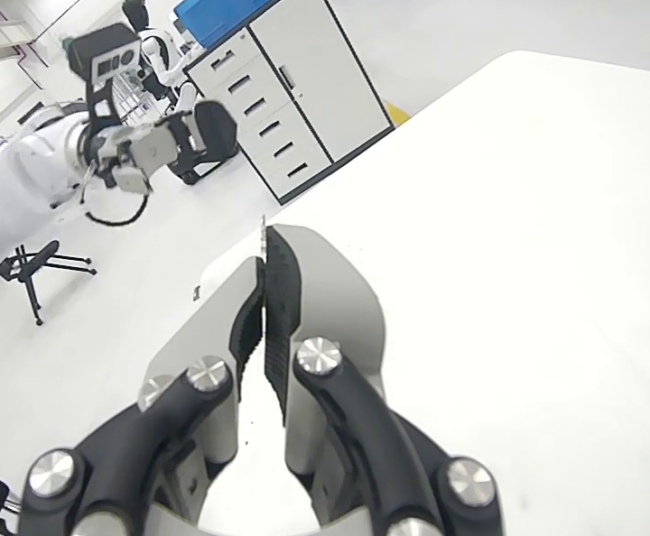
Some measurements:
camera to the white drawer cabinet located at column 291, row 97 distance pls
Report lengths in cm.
220.3 cm.
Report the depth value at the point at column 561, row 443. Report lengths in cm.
27.1 cm.
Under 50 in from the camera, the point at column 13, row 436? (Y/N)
N.
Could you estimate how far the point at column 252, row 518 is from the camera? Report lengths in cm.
33.8 cm.
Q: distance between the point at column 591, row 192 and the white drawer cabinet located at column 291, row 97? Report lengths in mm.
2014 mm.
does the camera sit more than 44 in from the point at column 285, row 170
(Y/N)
Y.
